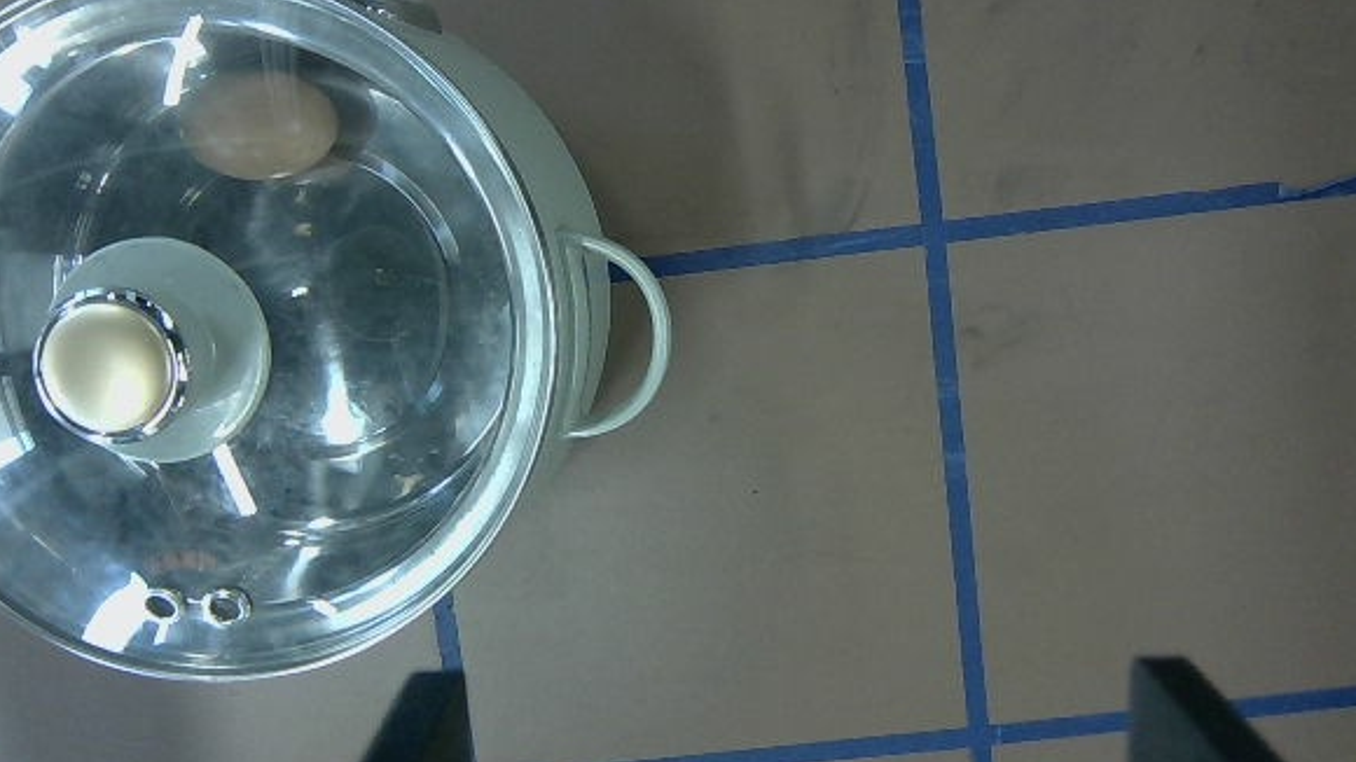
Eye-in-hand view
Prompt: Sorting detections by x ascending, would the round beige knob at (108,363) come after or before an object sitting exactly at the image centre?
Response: before

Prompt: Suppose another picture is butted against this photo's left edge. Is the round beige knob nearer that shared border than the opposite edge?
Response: yes

